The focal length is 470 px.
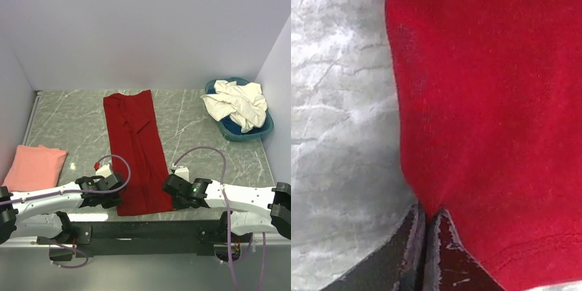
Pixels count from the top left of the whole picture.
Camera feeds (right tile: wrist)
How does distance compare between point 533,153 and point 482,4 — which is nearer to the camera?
point 482,4

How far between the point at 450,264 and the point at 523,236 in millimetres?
94

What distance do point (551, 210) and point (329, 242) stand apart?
85mm

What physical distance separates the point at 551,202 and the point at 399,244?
0.089m

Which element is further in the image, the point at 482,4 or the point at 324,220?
the point at 324,220

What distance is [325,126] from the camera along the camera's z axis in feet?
0.482

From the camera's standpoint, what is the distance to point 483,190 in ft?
0.547

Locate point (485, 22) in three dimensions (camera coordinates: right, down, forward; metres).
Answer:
(0.015, -0.037, 0.139)

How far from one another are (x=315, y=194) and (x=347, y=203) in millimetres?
12

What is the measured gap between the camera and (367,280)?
85 millimetres

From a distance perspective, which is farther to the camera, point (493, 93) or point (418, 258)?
point (493, 93)

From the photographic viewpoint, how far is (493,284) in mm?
85

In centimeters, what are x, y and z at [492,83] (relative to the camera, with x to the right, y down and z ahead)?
(1.8, -1.9, 14.8)

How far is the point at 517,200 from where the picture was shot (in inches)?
6.84

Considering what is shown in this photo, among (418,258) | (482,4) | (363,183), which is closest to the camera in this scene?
(418,258)

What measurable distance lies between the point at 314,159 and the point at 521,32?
77 mm

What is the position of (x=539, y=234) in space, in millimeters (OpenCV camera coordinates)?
(42, 36, 184)

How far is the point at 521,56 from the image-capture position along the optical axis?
0.481ft

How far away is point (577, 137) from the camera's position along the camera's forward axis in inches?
6.58

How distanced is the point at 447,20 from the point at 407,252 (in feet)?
0.228

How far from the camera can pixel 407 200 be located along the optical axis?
168mm

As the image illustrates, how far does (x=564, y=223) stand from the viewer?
184 millimetres

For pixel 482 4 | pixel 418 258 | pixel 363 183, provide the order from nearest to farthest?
pixel 418 258 < pixel 482 4 < pixel 363 183
